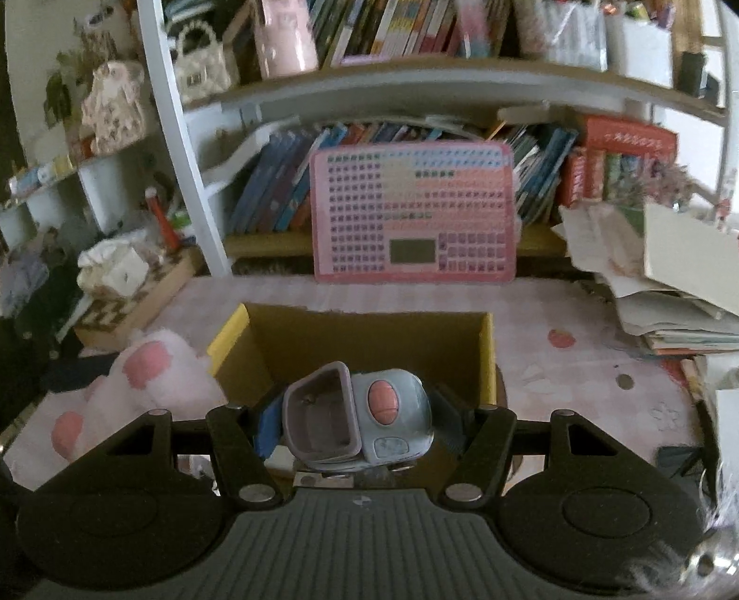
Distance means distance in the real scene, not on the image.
Straight-line distance, the spot at x=491, y=134 to the spot at x=607, y=382: 38.7 centimeters.
The spot at x=421, y=327 lies at roughly 30.2 centimeters from the camera.
The camera is separated from the spot at x=94, y=339 by 47.4 centimeters.
In this image, the depth of the spot at x=224, y=463 is roughly 6.1 centimeters.
